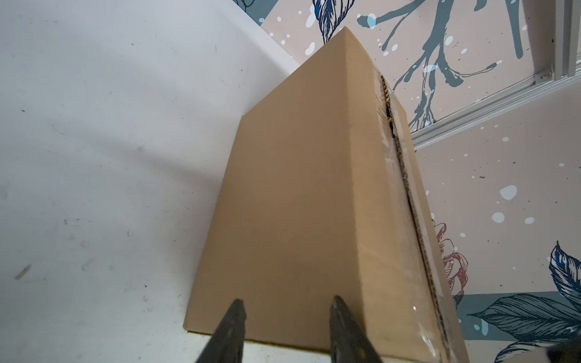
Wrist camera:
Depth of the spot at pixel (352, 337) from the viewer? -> 7.3 centimetres.
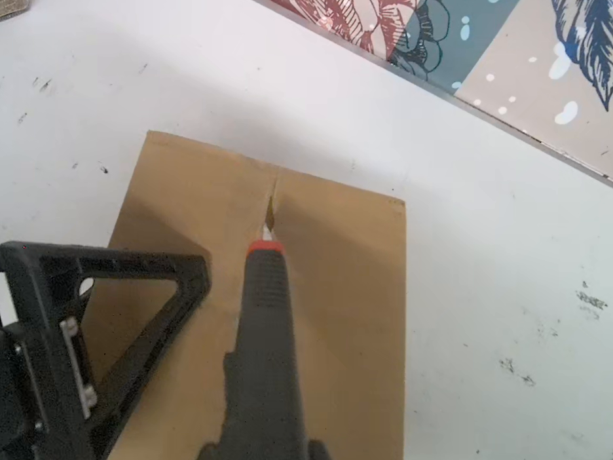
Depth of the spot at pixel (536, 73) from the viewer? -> 49.6 centimetres.
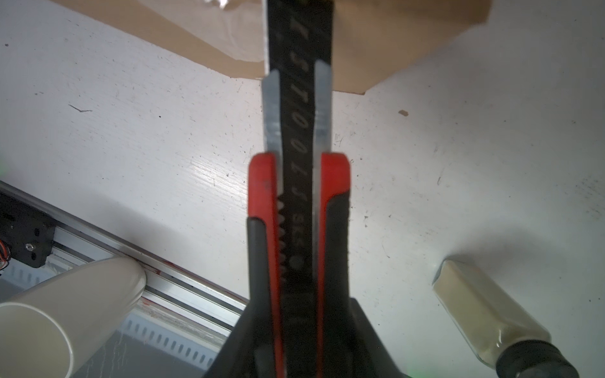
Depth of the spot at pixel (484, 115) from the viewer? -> 20.1 centimetres.
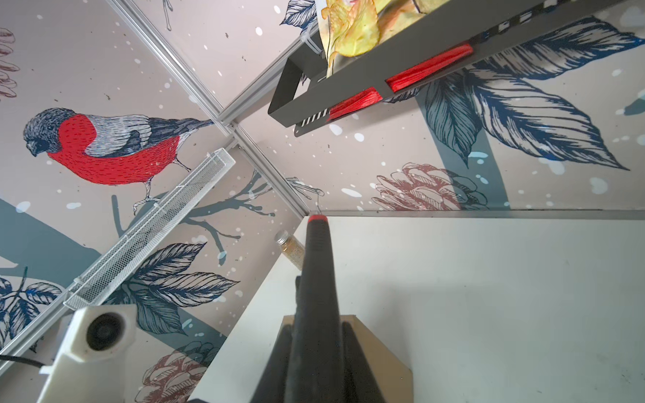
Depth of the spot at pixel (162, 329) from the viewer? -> 66.5 centimetres.
